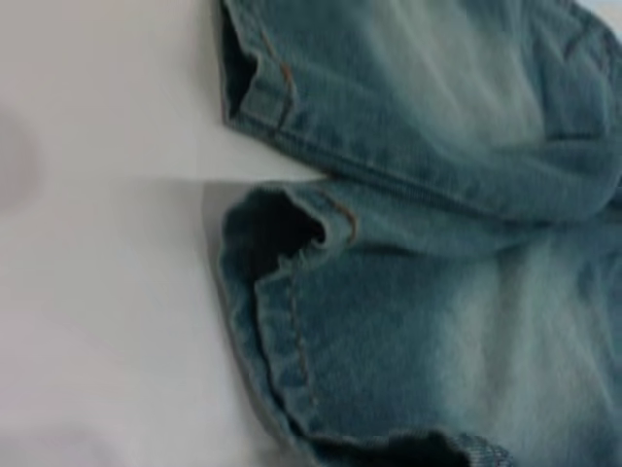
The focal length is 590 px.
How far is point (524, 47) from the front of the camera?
0.41 m

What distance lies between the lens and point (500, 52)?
14.97 inches

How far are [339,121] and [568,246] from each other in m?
0.20

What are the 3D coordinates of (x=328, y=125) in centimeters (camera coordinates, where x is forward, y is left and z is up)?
(22.7, -0.9, 4.3)

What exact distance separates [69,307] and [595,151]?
30.8 centimetres

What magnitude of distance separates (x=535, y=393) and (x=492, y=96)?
0.17 meters

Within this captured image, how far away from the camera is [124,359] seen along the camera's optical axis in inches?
6.52

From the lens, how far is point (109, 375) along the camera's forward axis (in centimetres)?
16.2

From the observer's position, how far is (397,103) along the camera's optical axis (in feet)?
0.94

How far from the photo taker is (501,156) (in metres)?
0.31

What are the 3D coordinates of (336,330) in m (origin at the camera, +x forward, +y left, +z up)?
(0.219, -0.012, -0.035)

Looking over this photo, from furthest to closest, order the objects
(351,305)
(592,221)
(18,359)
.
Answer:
(592,221)
(351,305)
(18,359)

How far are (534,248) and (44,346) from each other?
0.26 m

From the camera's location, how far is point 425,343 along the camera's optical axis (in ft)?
0.82

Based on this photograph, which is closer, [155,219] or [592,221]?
[155,219]

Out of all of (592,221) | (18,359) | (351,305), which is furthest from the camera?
(592,221)

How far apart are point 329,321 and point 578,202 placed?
6.91 inches

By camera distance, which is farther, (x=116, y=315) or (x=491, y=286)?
(x=491, y=286)

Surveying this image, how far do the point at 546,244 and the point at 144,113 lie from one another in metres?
0.24

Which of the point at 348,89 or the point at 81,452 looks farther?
the point at 348,89

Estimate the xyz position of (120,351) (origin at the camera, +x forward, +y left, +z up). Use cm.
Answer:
(16.6, 5.1, -3.2)

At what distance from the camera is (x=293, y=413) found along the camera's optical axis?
7.74 inches

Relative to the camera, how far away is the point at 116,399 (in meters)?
0.16
